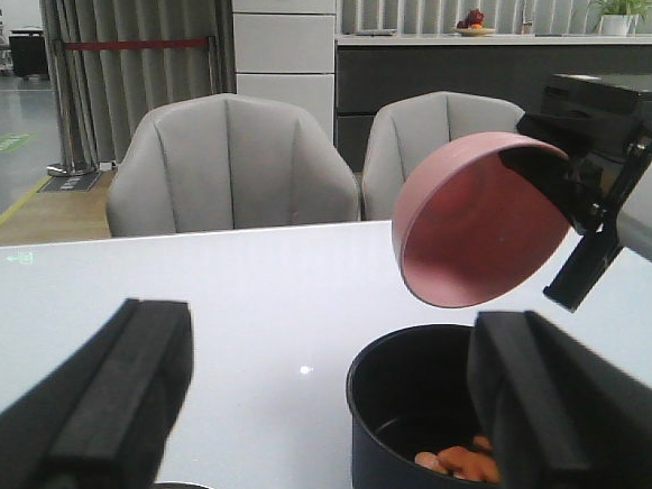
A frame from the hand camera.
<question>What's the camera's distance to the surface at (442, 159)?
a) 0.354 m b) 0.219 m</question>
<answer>a</answer>
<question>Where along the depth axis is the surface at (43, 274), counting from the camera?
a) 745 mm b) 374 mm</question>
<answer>a</answer>
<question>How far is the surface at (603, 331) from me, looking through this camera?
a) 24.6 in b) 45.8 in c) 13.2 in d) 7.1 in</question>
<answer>a</answer>
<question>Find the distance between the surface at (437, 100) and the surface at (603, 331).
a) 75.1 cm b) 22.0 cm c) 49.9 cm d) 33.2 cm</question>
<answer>a</answer>
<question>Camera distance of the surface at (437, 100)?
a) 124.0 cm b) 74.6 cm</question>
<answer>a</answer>
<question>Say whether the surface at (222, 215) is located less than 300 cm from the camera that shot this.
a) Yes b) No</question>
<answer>a</answer>
